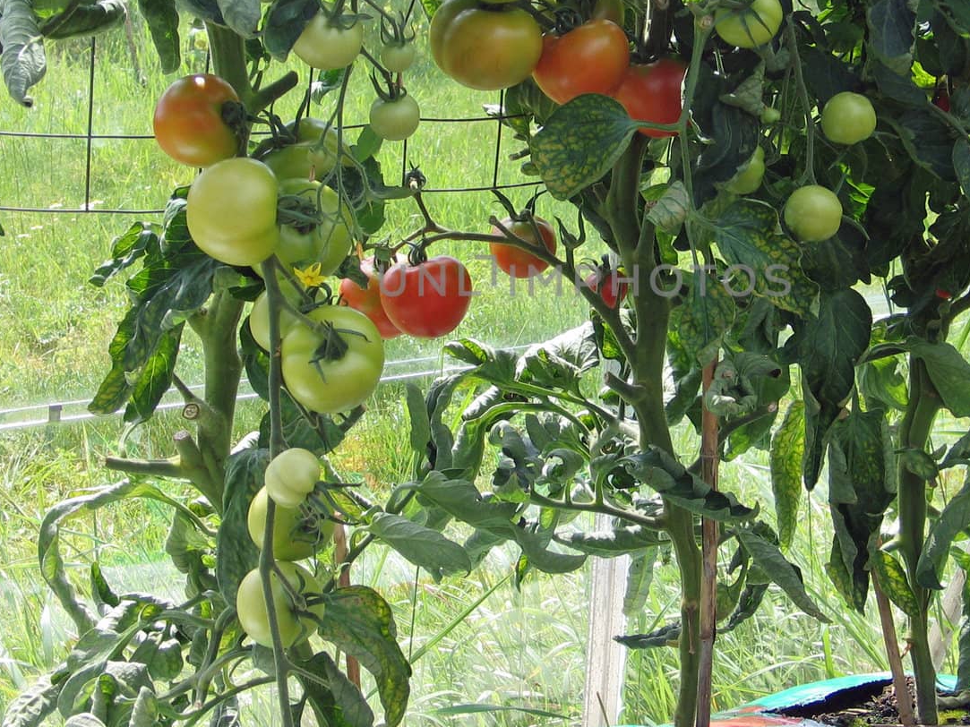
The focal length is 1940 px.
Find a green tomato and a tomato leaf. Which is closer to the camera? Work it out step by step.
Green tomato: at (334, 362), depth ≈ 111.9 cm
Tomato leaf: at (857, 498), depth ≈ 151.5 cm
Depths: 111.9 < 151.5
Answer: green tomato
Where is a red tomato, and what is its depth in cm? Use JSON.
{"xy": [583, 61], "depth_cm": 131.2}
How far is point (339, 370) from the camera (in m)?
1.118
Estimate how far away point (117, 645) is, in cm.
137.1
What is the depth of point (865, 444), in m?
1.500
